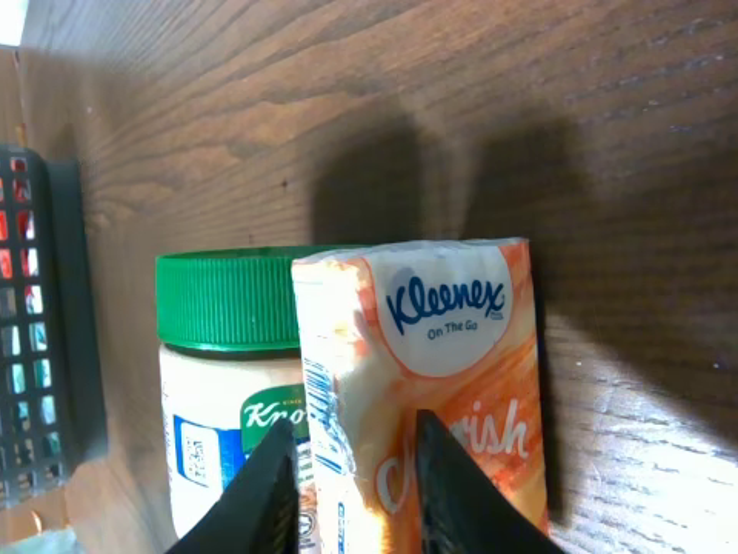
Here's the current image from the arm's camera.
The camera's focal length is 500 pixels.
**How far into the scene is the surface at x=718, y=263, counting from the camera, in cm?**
9.4

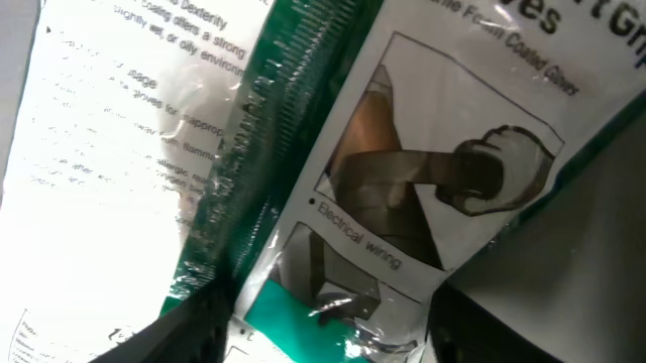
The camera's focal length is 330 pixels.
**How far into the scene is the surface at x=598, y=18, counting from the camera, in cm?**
6.6

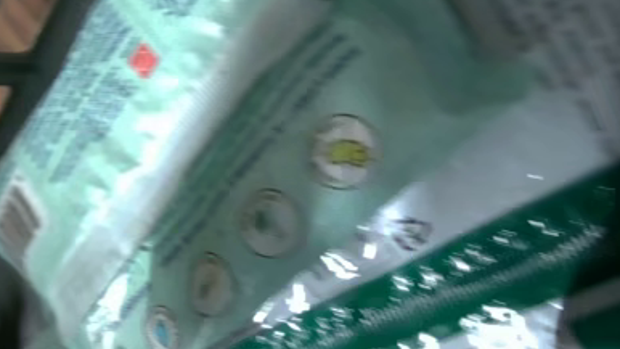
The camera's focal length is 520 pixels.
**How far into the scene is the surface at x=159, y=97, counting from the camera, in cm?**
10.3

